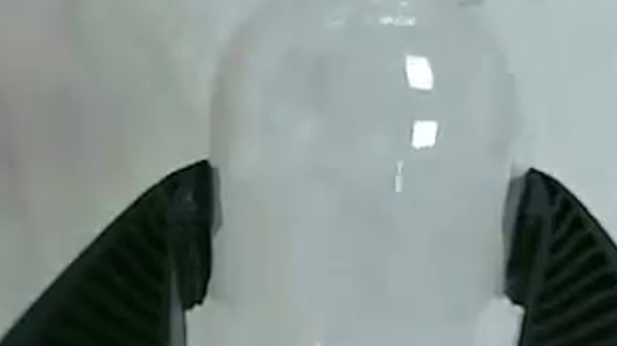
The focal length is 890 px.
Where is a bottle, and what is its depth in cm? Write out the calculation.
Position in the image: (362, 133)
Edge pixels: (220, 208), (501, 222)
Size in the image = √((501 − 220)² + (222 − 208)²) = 281 px
Actual size ≈ 4.5 cm
Distance = focal length × actual size / size in the image = 890 × 4.5 / 281 = 14.3 cm
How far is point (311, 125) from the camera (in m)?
0.14
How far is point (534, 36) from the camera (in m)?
0.24
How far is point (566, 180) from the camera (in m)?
0.24
